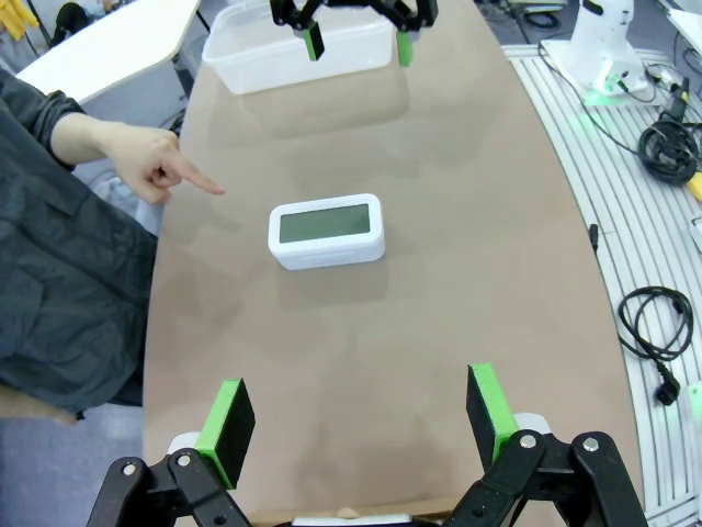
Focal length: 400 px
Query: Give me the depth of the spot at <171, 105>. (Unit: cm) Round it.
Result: 218 cm.
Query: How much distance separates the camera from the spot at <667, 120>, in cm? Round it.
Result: 62 cm.
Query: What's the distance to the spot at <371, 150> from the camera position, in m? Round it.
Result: 0.56 m.
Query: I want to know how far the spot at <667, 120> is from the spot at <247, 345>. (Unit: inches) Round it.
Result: 36 in.
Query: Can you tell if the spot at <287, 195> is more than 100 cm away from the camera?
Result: No.
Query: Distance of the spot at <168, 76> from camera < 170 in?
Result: Yes.
